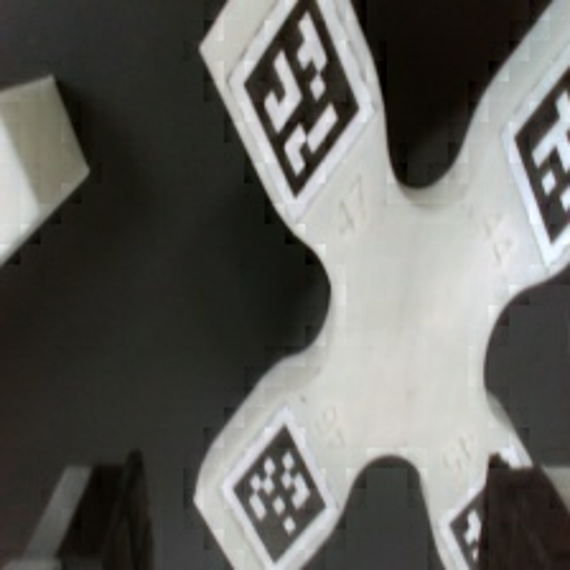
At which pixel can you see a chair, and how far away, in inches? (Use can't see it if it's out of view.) can't see it
From this vantage point, how far off is the surface at (324, 138) (inches)? A rough figure will do. 4 inches
